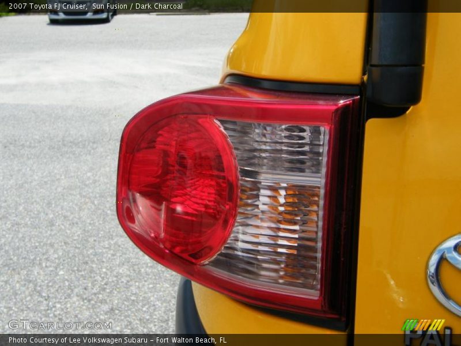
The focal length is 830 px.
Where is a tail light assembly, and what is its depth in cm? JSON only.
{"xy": [246, 194], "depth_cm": 94.8}
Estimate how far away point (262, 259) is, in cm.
95.4
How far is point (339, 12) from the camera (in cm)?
88.2
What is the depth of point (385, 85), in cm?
85.0
